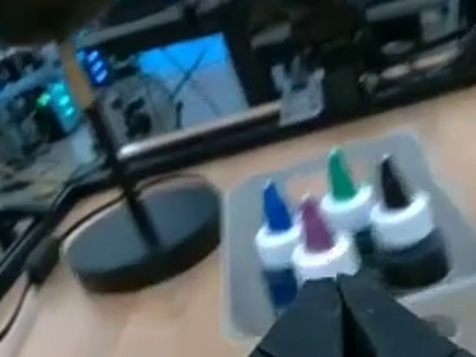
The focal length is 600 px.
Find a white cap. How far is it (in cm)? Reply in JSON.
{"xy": [404, 225], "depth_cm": 28.1}
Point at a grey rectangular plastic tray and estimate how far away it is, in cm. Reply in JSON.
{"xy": [469, 307], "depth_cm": 25.8}
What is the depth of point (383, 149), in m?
0.42
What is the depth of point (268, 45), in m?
1.04
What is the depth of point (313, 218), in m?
0.27
